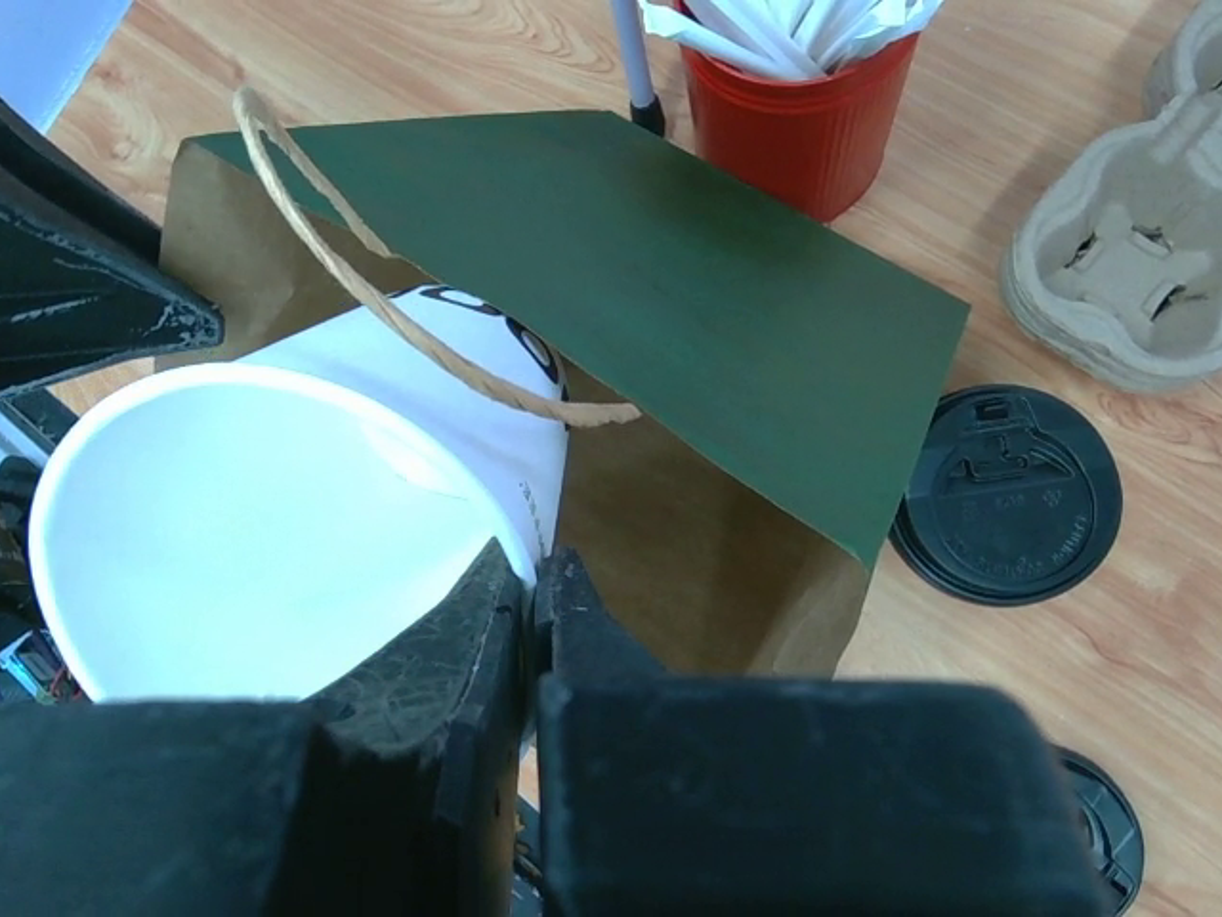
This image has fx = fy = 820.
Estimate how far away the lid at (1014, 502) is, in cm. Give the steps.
Actual size ≈ 8.5 cm
Edge pixels: (978, 602), (1053, 398)
Size in the image = sqrt((1053 - 978)^2 + (602 - 398)^2) = 217 px
Distance = focal length * actual size / size in the image = 820 * 8.5 / 217 = 32.1 cm
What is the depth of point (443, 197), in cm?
24.7
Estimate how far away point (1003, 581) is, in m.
0.316
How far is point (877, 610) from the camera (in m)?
0.435
